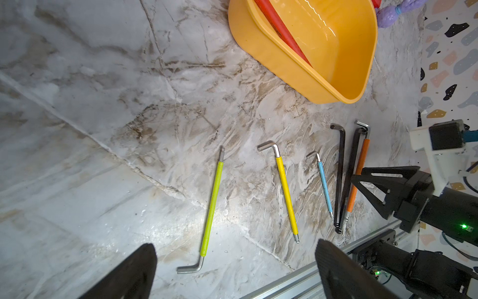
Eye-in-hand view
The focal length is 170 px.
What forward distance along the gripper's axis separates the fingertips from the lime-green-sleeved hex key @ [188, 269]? 0.07 m
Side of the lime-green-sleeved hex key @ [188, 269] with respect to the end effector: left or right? Left
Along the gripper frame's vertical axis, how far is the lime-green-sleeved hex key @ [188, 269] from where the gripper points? 0.14 m down
